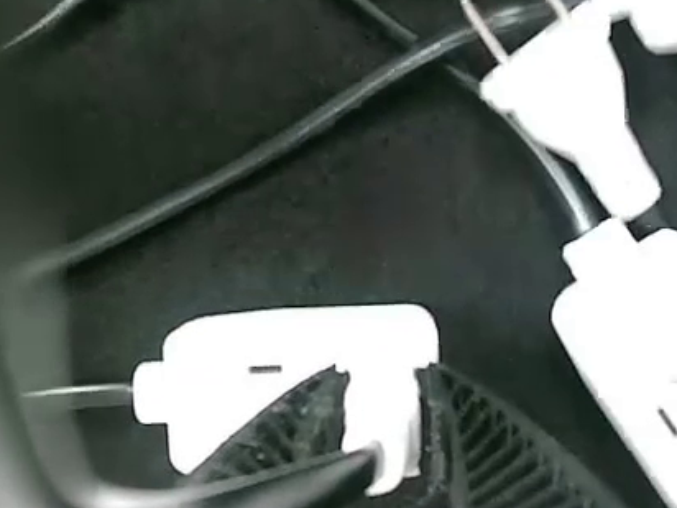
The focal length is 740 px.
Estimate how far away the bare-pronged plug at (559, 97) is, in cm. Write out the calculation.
Physical size: about 2.1 cm
Endpoints: (528, 132), (608, 42)
Size in the image = sqrt((608 - 528)^2 + (132 - 42)^2) = 120 px
Distance = focal length * physical size / size in the image = 740 * 2.1 / 120 = 12.9 cm
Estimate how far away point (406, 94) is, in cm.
14.7
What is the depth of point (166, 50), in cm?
14.4
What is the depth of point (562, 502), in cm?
9.7
